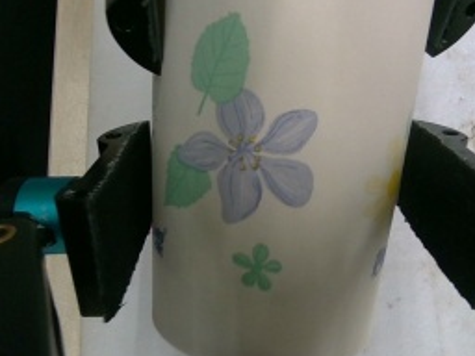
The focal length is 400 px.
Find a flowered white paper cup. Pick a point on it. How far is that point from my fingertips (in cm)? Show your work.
Where the fingertips would meet: at (276, 193), depth ≈ 11.2 cm
Flowered white paper cup: at (297, 23), depth ≈ 5.7 cm
Forward = object depth - fingertip depth = 5.7 - 11.2 = -5.5 cm
Right of the fingertips ≈ -0.1 cm
Down from the fingertips ≈ -2.7 cm
Total distance = sqrt(forward^2 + right^2 + down^2) = sqrt((-5.5)^2 + (-0.1)^2 + (-2.7)^2) = 6.1 cm
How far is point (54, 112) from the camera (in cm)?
15.8
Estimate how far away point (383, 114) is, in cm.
6.4
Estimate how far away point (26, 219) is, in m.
0.062
